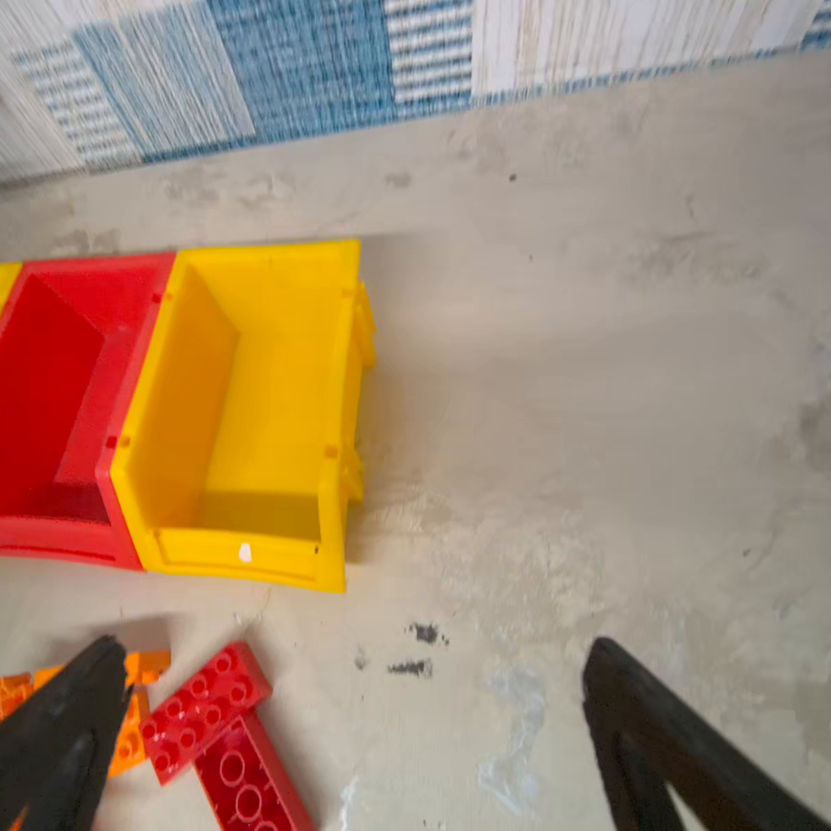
In the camera view, is neither 'the gripper is left of the red lego at (221, 694)' nor 'the red lego at (221, 694) is right of the gripper' false?
no
Of two statements, 'the red lego at (221, 694) is left of the centre' and 'the red lego at (221, 694) is right of the centre', which is false, the first or the second?
the second
If the yellow bin at (235, 462) slid sideways at a constant speed, which way, right or left, would get it out of the photo later?
right
